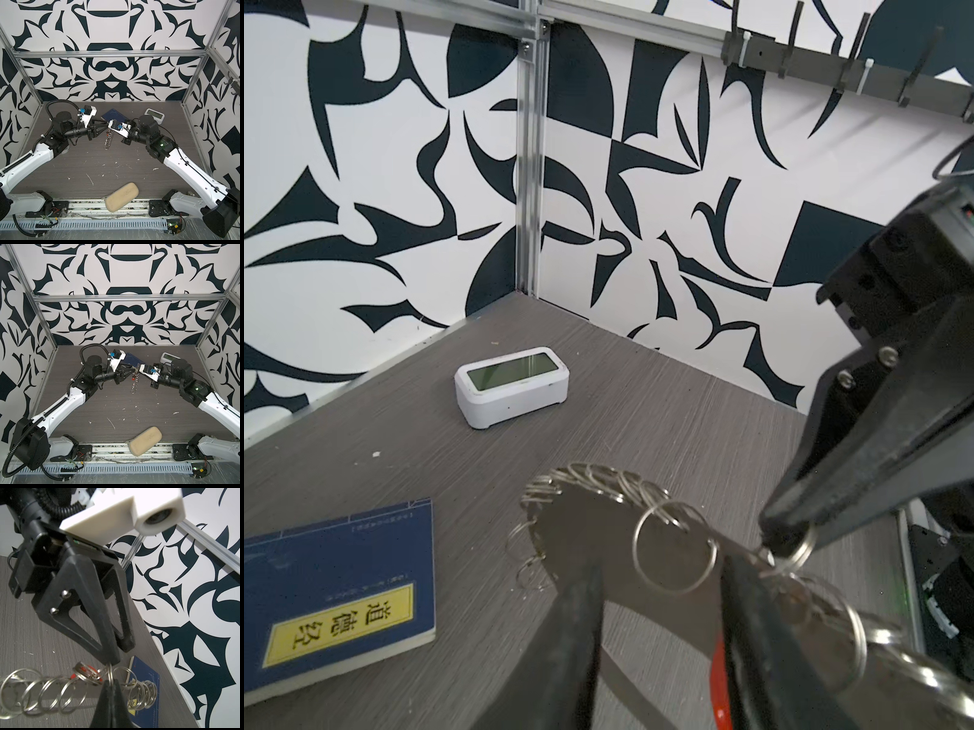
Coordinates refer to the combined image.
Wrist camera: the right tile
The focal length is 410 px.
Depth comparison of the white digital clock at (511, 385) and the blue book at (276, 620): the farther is the white digital clock.
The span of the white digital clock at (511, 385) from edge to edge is eight centimetres.
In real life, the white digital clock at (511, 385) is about fourteen centimetres long.
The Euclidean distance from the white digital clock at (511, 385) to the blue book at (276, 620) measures twenty-eight centimetres.
